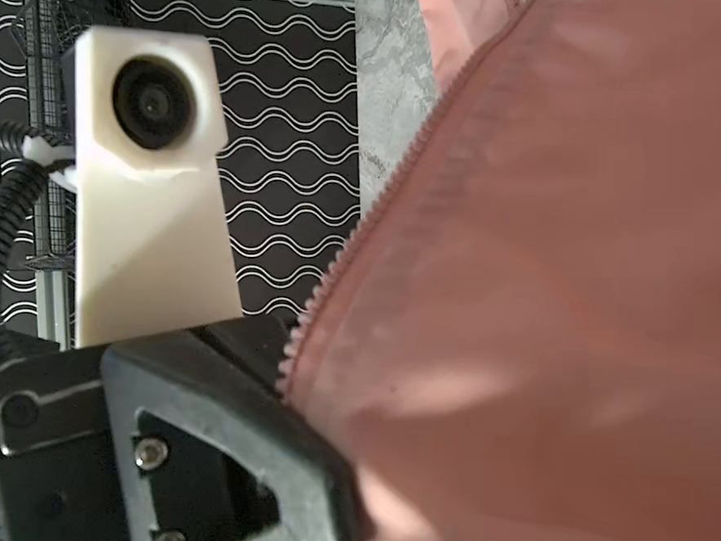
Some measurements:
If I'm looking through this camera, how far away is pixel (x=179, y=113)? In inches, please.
5.8in.
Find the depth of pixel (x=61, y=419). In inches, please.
Estimated at 5.0in.
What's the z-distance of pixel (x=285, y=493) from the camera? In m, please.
Close to 0.089m.
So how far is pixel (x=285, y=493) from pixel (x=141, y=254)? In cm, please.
Close to 9.1cm.
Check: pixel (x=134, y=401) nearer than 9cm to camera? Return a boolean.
False
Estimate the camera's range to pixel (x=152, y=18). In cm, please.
About 75.4cm.
